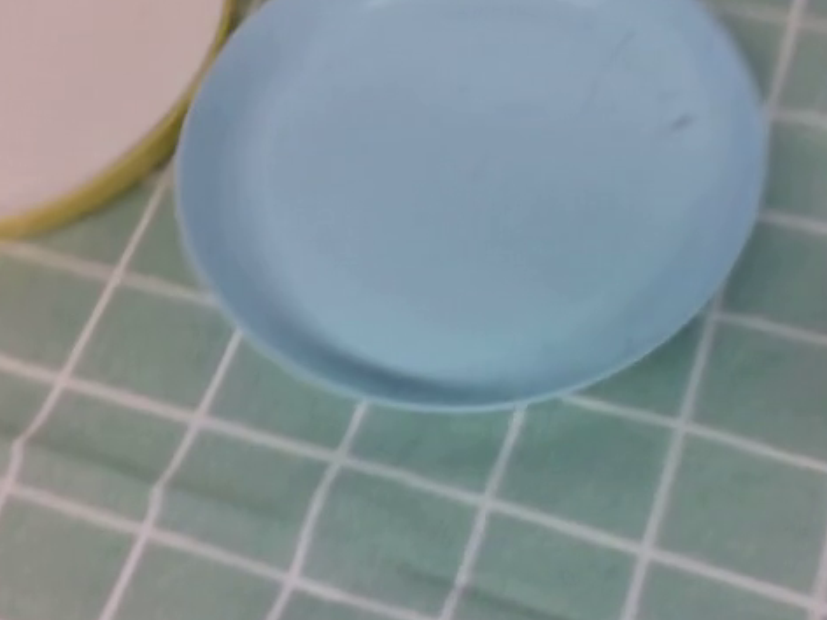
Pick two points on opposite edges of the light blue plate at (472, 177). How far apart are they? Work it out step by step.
Actual size ≈ 19.4 cm
Edge pixels: (177, 184), (763, 184)
Apparent size = 763 - 177 = 586 px
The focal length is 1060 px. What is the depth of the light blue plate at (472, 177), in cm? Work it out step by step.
Depth = focal length * actual size / apparent size = 1060 * 19.4 / 586 = 35.1 cm
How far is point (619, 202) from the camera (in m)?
0.356
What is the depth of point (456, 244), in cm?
35.6
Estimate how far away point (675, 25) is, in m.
0.381
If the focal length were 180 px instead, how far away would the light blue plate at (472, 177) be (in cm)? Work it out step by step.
Depth = focal length * actual size / apparent size = 180 * 19.4 / 586 = 6.0 cm
